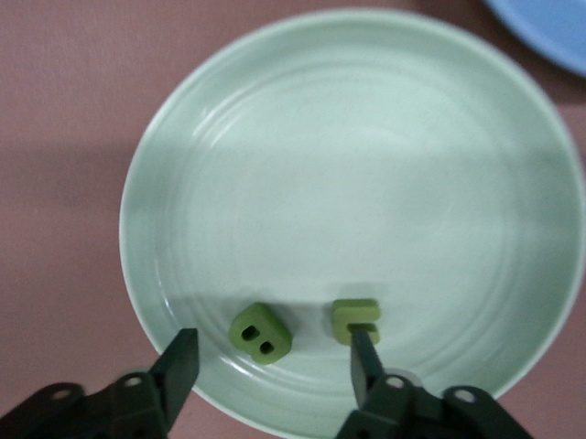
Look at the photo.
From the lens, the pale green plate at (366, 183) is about 16.4 cm away.
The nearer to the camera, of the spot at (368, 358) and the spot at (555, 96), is the spot at (368, 358).
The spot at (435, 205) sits 16.5 cm from the camera.
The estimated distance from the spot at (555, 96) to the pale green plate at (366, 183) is 8.8 cm.
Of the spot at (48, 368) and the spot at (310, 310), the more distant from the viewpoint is the spot at (48, 368).
